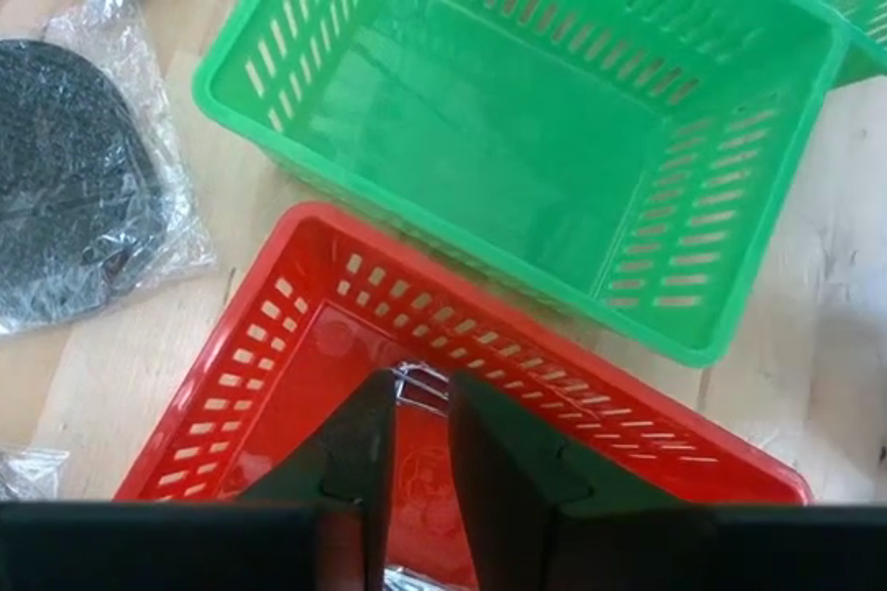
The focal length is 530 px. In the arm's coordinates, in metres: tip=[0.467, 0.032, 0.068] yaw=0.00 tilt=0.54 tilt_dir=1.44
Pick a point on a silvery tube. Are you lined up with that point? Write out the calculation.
Silvery tube: at (419, 384)
Going straight down, the gripper lands at: (393, 395)
Error right in the image ~ 0.009 m
Error up in the image ~ 0.004 m
Image right, in the arm's axes = (cos(yaw), sin(yaw)) = (cos(0.00), sin(0.00)) = (1.000, 0.000)
Image up, in the arm's axes = (-sin(yaw), cos(yaw)) = (0.000, 1.000)
Move = error right * image right + error up * image up = 0.009 * (1.000, 0.000) + 0.004 * (0.000, 1.000) = (0.009, 0.004) m
Target = tip + move = (0.467, 0.032) + (0.009, 0.004) = (0.476, 0.036) m
Length of the move = sqrt(0.009**2 + 0.004**2) = 0.010 m
Lined up (within 0.02 m)? 0.010 < 0.02, so yes
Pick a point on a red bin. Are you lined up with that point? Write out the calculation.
Red bin: at (294, 337)
Going straight down, the gripper lands at: (393, 395)
Error right in the image ~ -0.034 m
Error up in the image ~ 0.020 m
Image right, in the arm's axes = (cos(yaw), sin(yaw)) = (cos(0.00), sin(0.00)) = (1.000, 0.000)
Image up, in the arm's axes = (-sin(yaw), cos(yaw)) = (0.000, 1.000)
Move = error right * image right + error up * image up = -0.034 * (1.000, 0.000) + 0.020 * (0.000, 1.000) = (-0.034, 0.020) m
Target = tip + move = (0.467, 0.032) + (-0.034, 0.020) = (0.433, 0.052) m
Length of the move = sqrt((-0.034)**2 + 0.020**2) = 0.039 m
Lined up (within 0.02 m)? 0.039 >= 0.02, so no
